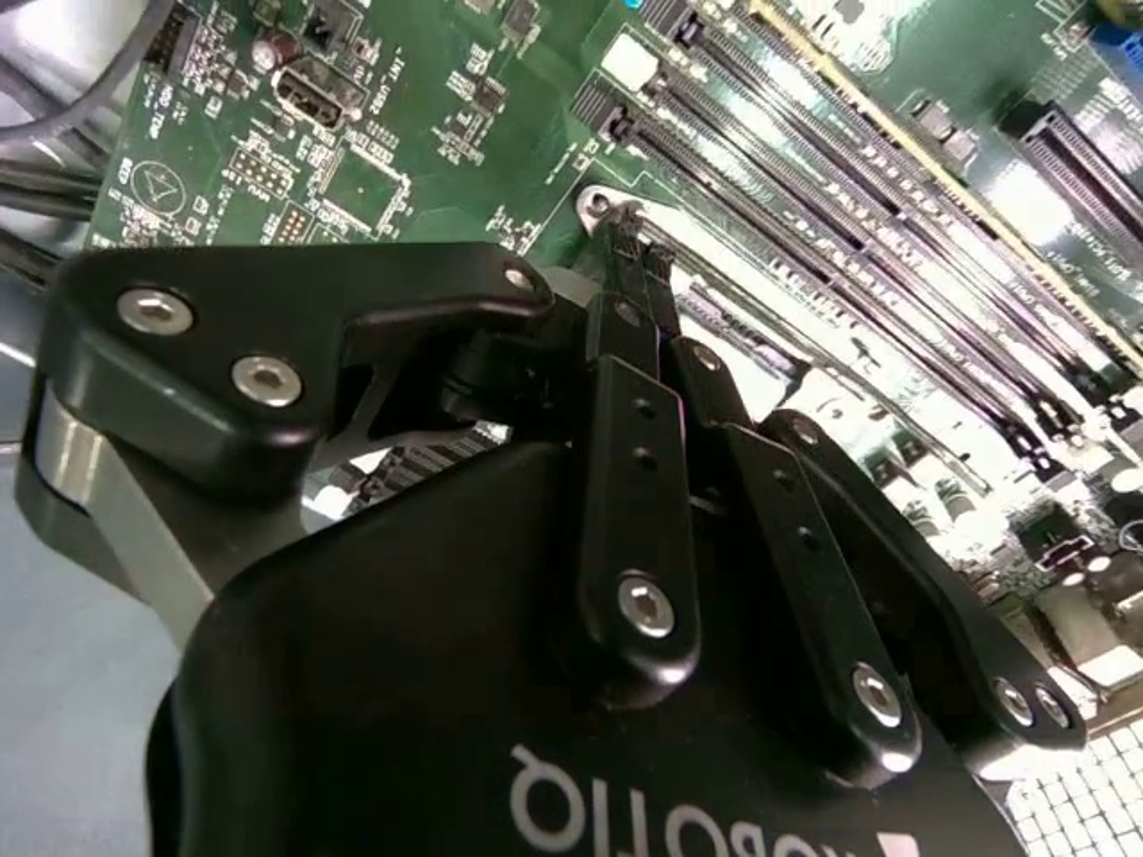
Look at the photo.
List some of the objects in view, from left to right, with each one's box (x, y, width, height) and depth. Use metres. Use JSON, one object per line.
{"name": "gray cable", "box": [0, 182, 95, 39], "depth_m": 0.174}
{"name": "gray cable", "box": [0, 157, 102, 39], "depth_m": 0.172}
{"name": "green motherboard", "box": [89, 0, 1054, 550], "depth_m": 0.156}
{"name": "black RAM slot", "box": [575, 80, 436, 350], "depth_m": 0.133}
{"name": "black RAM slot", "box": [661, 79, 393, 332], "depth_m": 0.175}
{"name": "black RAM slot", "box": [695, 16, 428, 348], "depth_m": 0.148}
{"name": "black RAM slot", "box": [1005, 104, 138, 160], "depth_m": 0.138}

